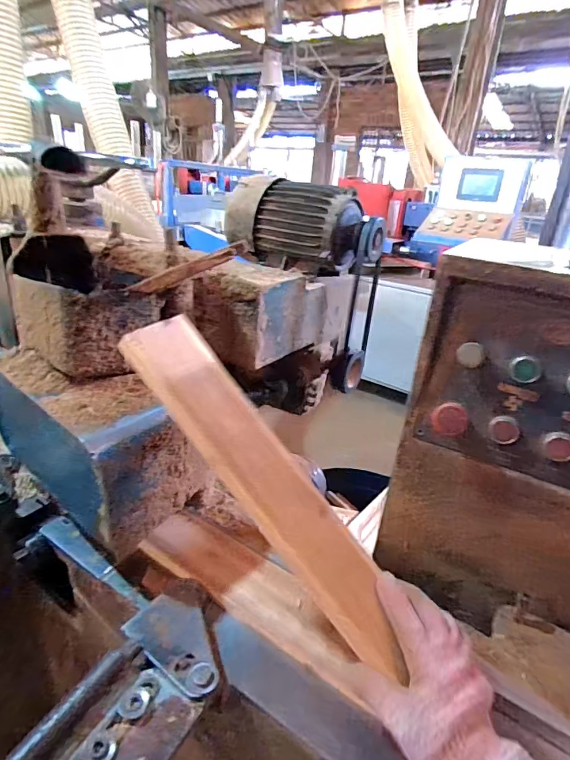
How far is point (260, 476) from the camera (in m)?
0.425
